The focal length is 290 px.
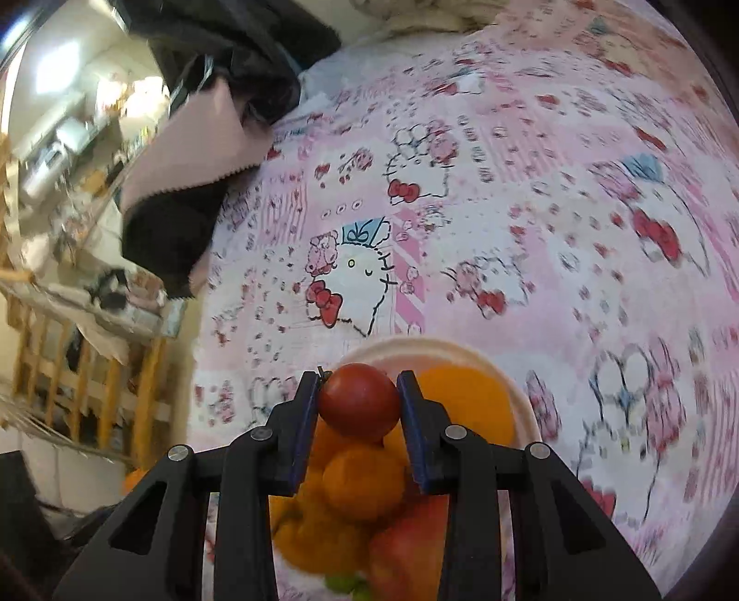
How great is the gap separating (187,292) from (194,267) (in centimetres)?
10.2

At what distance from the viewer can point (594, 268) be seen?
0.545ft

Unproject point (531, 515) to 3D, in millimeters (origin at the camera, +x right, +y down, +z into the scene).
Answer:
(41, 49, 44)

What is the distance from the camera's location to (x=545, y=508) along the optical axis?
0.139ft

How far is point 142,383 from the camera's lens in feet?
3.915

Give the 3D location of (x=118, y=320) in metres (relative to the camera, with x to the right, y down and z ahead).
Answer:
(-1.227, 0.065, 1.076)

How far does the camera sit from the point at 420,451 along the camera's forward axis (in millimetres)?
71

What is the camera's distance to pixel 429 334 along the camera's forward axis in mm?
225

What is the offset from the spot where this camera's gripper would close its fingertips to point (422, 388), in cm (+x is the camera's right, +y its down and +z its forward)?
(3.6, 0.9, 2.5)

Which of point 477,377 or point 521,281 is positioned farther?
point 521,281

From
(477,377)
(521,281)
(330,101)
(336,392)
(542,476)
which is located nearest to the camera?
(542,476)

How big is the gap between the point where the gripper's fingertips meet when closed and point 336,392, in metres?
0.026

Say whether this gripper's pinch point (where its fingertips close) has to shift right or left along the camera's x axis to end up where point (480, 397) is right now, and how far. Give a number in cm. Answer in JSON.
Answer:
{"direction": "right", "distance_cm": 6.6}

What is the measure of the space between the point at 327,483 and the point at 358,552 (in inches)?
2.08

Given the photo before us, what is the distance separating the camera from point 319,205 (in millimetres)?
360

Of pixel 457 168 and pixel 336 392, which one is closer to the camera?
pixel 336 392

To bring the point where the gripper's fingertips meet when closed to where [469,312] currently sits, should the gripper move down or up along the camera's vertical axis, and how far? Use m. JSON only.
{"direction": "up", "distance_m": 0.032}

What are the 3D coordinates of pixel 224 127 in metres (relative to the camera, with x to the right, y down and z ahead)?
(-0.240, -0.323, 0.396)

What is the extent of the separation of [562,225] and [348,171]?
0.900 ft

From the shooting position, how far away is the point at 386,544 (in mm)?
106

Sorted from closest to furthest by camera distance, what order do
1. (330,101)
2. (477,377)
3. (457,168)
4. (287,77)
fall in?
(477,377), (457,168), (287,77), (330,101)

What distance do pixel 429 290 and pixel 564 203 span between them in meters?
0.154

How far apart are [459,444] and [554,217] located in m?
0.227

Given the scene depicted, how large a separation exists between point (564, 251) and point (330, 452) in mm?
231

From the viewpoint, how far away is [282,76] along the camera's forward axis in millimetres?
456

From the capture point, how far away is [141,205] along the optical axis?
30.4cm

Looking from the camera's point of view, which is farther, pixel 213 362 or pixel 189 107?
pixel 189 107
